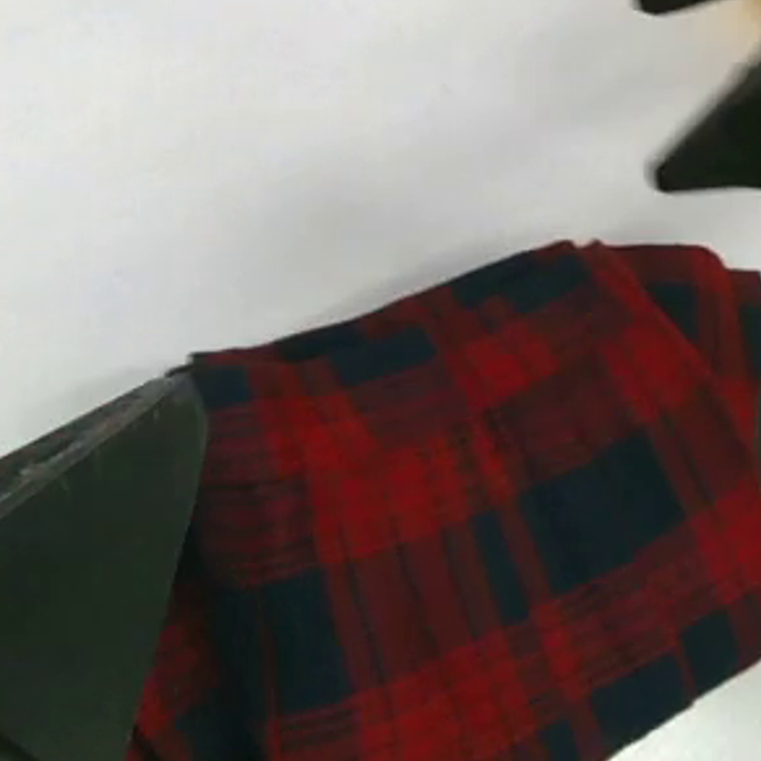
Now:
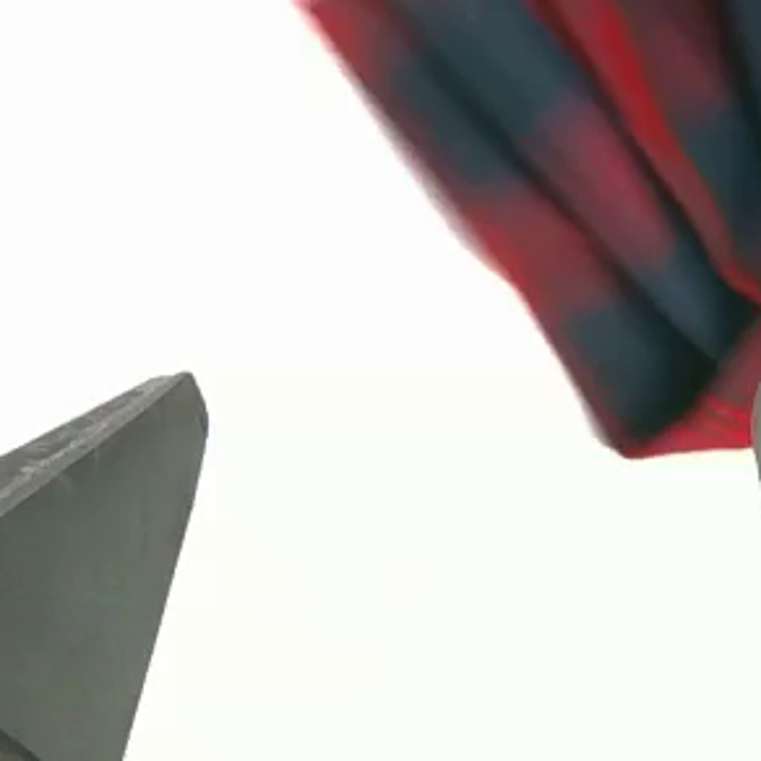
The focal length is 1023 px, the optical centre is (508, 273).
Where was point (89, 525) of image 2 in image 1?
on the gripper
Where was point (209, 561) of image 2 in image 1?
out of view
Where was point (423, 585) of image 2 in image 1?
out of view
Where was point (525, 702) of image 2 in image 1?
out of view
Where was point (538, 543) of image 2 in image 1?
out of view
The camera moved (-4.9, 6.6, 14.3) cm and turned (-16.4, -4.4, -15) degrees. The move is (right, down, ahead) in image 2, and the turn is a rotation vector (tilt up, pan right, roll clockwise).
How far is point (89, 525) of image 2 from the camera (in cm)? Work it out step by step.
Match in image 1: it moves with the camera, so can't triangulate
Depth by eye ≈ 11.1 cm
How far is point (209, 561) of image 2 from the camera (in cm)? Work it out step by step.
Match in image 1: out of view, so can't triangulate
Depth by eye ≈ 24.4 cm
